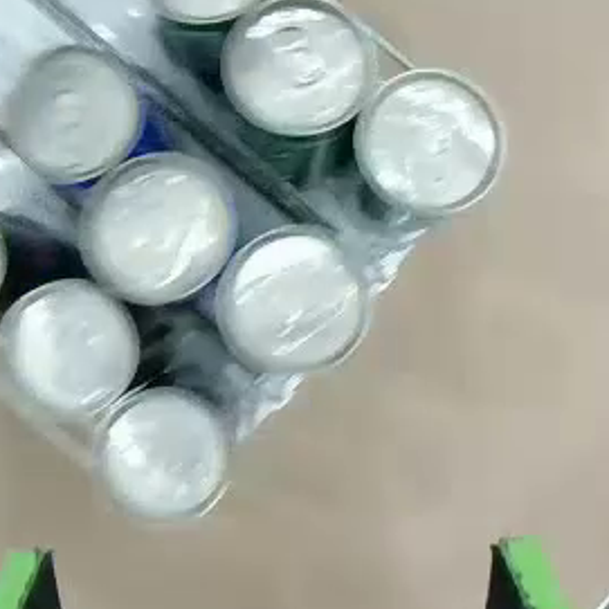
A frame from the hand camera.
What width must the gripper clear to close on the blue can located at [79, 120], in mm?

48

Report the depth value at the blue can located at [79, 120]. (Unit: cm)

27.6

